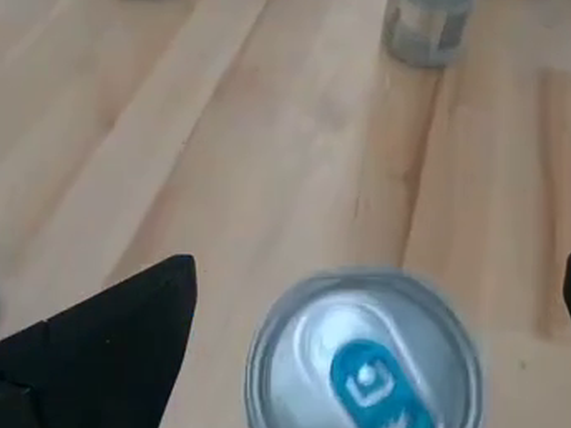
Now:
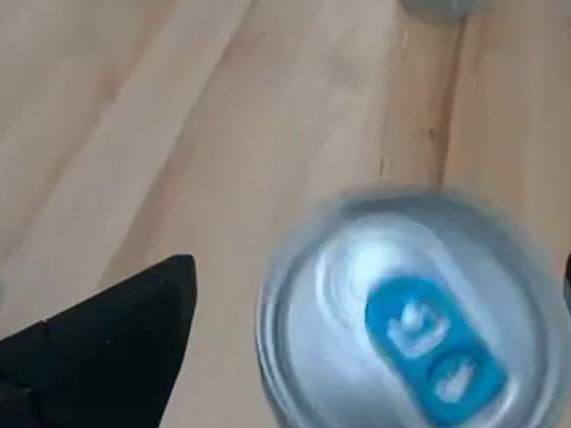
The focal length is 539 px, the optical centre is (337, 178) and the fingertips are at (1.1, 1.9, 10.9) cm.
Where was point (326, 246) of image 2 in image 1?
[303, 312]
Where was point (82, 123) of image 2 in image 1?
[82, 148]
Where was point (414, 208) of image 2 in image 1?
[375, 287]
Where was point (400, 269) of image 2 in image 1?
[361, 336]
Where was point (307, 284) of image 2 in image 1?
[287, 342]
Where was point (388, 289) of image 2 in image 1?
[349, 351]
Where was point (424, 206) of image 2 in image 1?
[383, 284]
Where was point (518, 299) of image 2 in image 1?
[452, 364]
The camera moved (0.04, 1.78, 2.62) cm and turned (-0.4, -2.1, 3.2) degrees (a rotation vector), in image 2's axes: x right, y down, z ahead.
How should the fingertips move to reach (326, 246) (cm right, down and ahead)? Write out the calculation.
Match in image 1: (303, 312)
Lens distortion: small
Corrected for the turn = (303, 312) rotated by (0.4, 2.1, -3.2) degrees = (330, 309)
Parallax in y = 309 - 246 = 63 px
Pixels from centre = 309 - 178 = 131 px
Depth = (focal length · move down - pixels from centre · move ahead) / parallax = (539 · 1.78 - 131 · 2.62) / 63 = (959.42 - 343.22) / 63 = 616.2 / 63 = 9.8 cm
Right of the camera = (x - centre x) · depth / focal length = (326 - 337) · 9.8 / 539 = -0.2 cm
Down from the camera = (y - centre y) · depth / focal length = (246 - 178) · 9.8 / 539 = 1.2 cm
From the fingertips = (right, down, depth) - fingertips = (-0.2, 1.2, 9.8) - (1.1, 1.9, 10.9) = (-1.3, -0.7, -1.1) cm
Between the fingers? yes
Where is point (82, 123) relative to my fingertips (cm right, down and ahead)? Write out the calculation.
Match in image 1: (82, 148)
Lens distortion: small
Corrected for the turn = (82, 148) rotated by (0.4, 2.1, -3.2) degrees = (104, 158)
Parallax in y = 158 - 123 = 35 px
Pixels from centre = 158 - 178 = -20 px
Depth = (focal length · move down - pixels from centre · move ahead) / parallax = (539 · 1.78 - (-20) · 2.62) / 35 = (959.42 - (-52.4)) / 35 = 1011.82 / 35 = 28.9 cm
Right of the camera = (x - centre x) · depth / focal length = (82 - 337) · 28.9 / 539 = -13.7 cm
Down from the camera = (y - centre y) · depth / focal length = (123 - 178) · 28.9 / 539 = -2.9 cm
From the fingertips = (right, down, depth) - fingertips = (-13.7, -2.9, 28.9) - (1.1, 1.9, 10.9) = (-14.8, -4.8, 18.0) cm
Between the fingers? no
